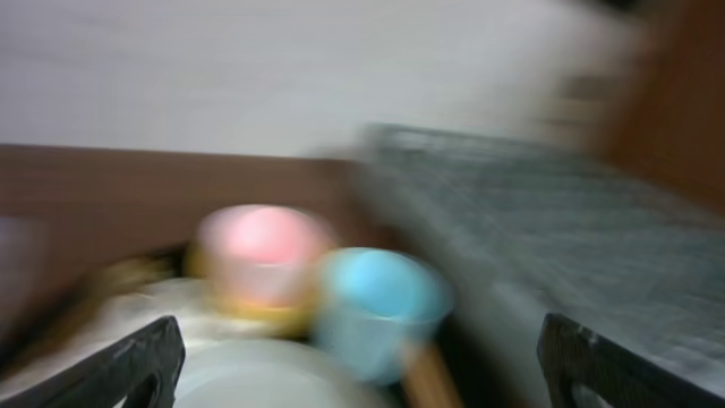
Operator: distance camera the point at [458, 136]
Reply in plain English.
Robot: The estimated depth of the point at [458, 136] from the camera is 67.4 cm.
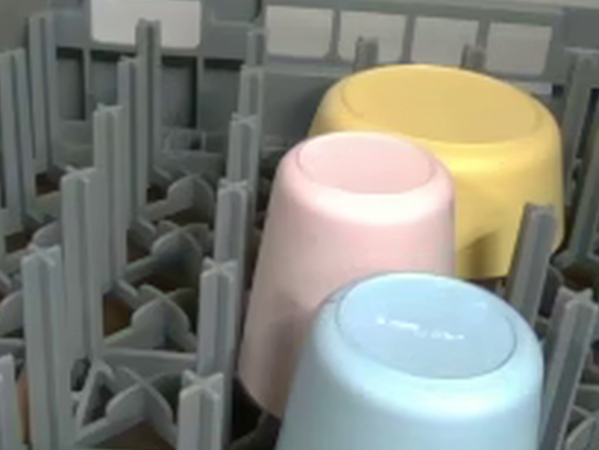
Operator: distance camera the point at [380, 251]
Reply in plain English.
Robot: The estimated depth of the point at [380, 251] from the camera is 29.1 cm.
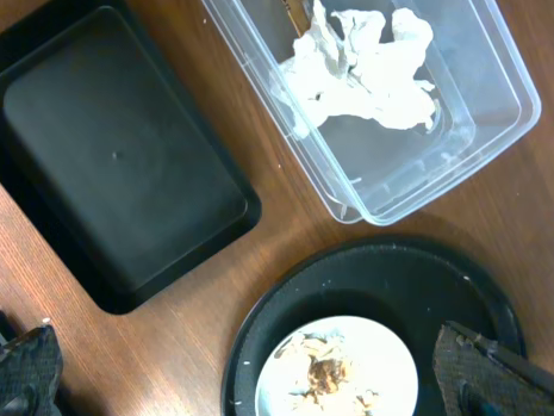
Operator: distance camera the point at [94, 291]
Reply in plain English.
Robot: The estimated depth of the point at [94, 291] from the camera is 37.5 cm.
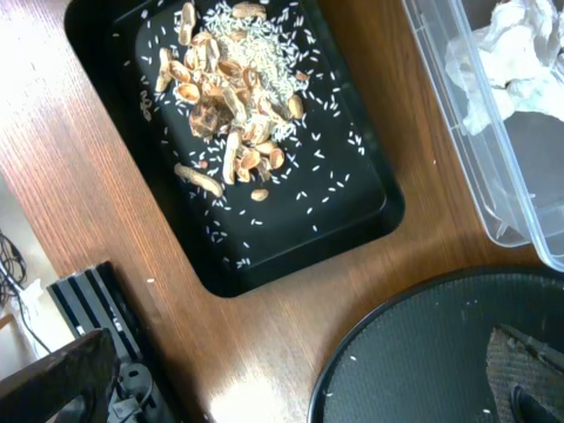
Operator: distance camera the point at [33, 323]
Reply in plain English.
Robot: The estimated depth of the point at [33, 323] from the camera is 136.8 cm.
